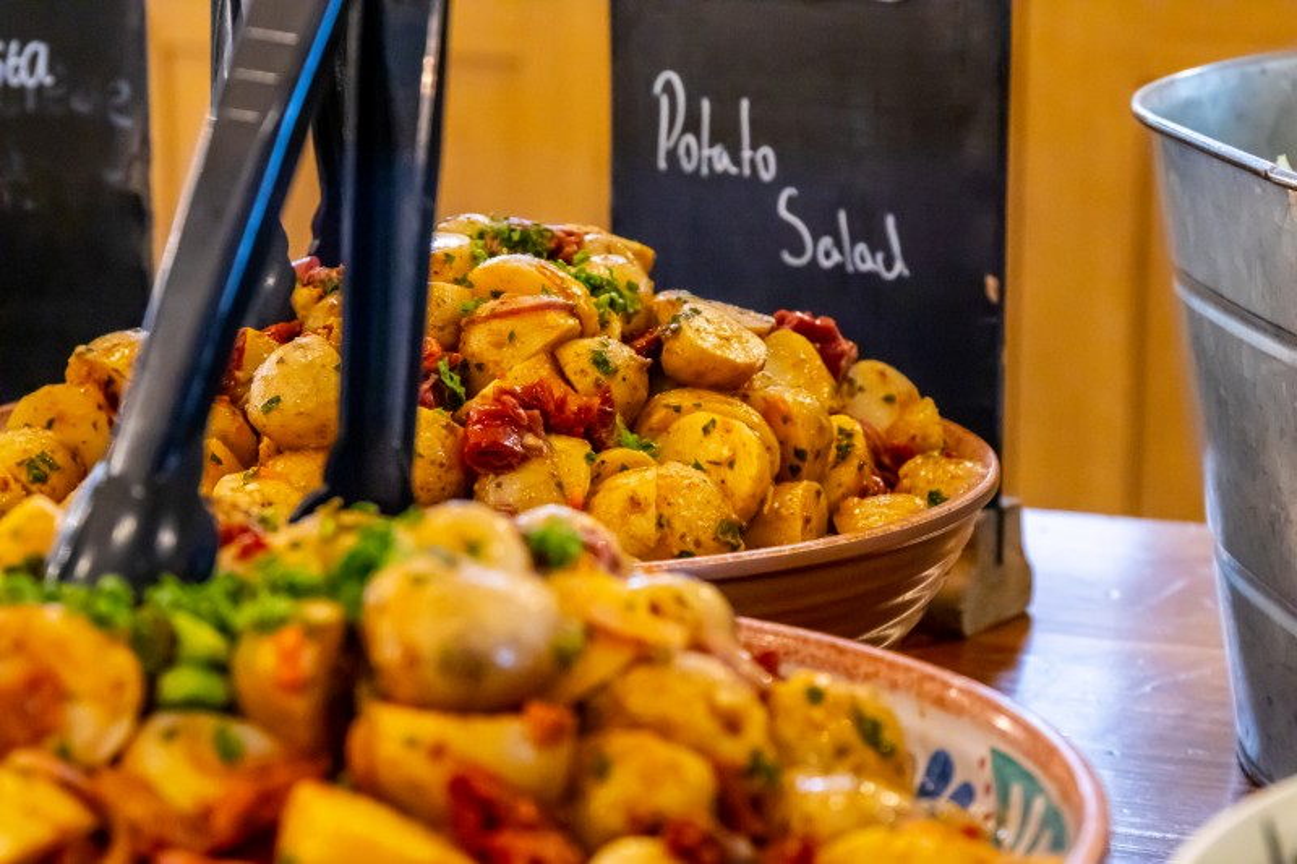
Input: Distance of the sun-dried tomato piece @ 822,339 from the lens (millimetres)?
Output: about 982 millimetres
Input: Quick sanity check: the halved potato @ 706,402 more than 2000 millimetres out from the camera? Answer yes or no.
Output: no
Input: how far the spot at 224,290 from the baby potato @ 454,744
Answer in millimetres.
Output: about 132 millimetres
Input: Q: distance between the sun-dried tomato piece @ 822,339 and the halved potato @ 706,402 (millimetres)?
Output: about 103 millimetres
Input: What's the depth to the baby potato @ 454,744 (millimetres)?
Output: about 570 millimetres
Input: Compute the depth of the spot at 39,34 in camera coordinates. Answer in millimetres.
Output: about 1218 millimetres
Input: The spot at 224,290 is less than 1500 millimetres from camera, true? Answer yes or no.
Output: yes
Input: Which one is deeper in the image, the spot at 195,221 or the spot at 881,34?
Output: the spot at 881,34
